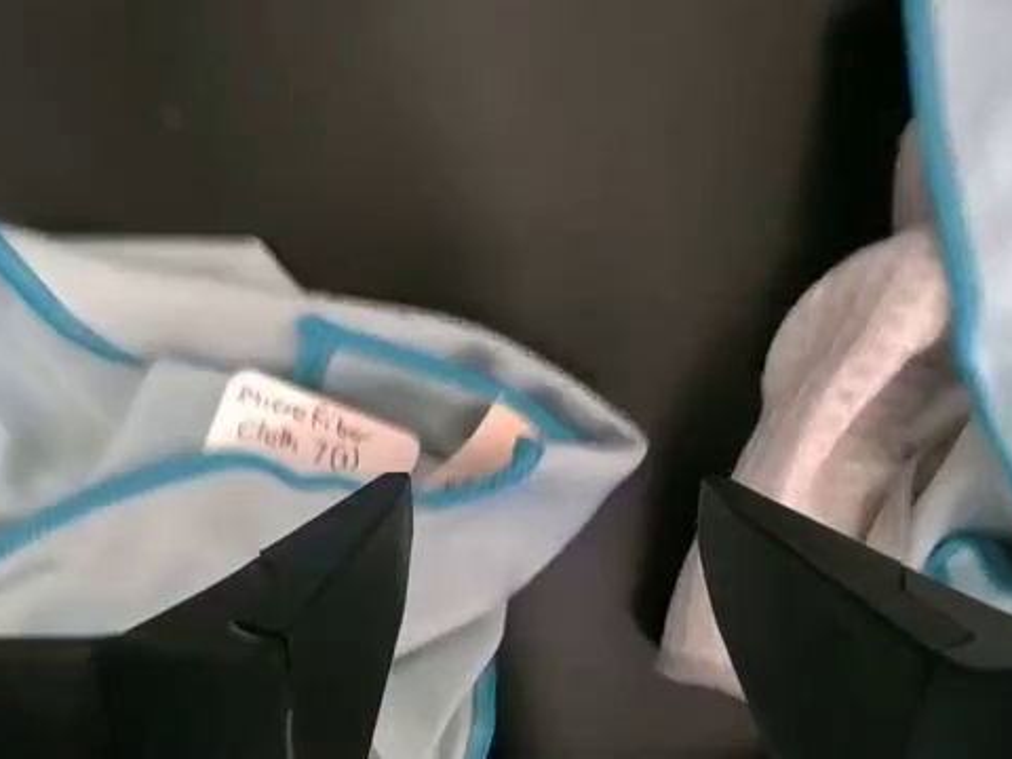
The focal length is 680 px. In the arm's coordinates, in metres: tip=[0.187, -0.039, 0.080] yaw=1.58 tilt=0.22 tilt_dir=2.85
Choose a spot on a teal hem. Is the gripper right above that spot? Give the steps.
Teal hem: pixel (133, 485)
Spot straight below the gripper: (532, 432)
Error right in the image: about -0.094 m
Error up in the image: about -0.013 m
Image right, in the arm's axes = (cos(yaw), sin(yaw)) = (cos(1.58), sin(1.58)) = (-0.009, 1.000)
Image up, in the arm's axes = (-sin(yaw), cos(yaw)) = (-1.000, -0.009)
Move = error right * image right + error up * image up = -0.094 * (-0.009, 1.000) + (-0.013) * (-1.000, -0.009) = (0.014, -0.094) m
Goal = tip + move = (0.187, -0.039) + (0.014, -0.094) = (0.201, -0.133) m
Length of the move = sqrt(0.014^2 + (-0.094)^2) = 0.095 m
Lined up (within 0.02 m)? 0.095 >= 0.02, so no
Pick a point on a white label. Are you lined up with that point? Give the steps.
White label: pixel (304, 429)
Spot straight below the gripper: (532, 432)
Error right in the image: about -0.054 m
Error up in the image: about -0.001 m
Image right, in the arm's axes = (cos(yaw), sin(yaw)) = (cos(1.58), sin(1.58)) = (-0.009, 1.000)
Image up, in the arm's axes = (-sin(yaw), cos(yaw)) = (-1.000, -0.009)
Move = error right * image right + error up * image up = -0.054 * (-0.009, 1.000) + (-0.001) * (-1.000, -0.009) = (0.001, -0.054) m
Goal = tip + move = (0.187, -0.039) + (0.001, -0.054) = (0.188, -0.093) m
Length of the move = sqrt(0.001^2 + (-0.054)^2) = 0.054 m
Lined up (within 0.02 m)? 0.054 >= 0.02, so no
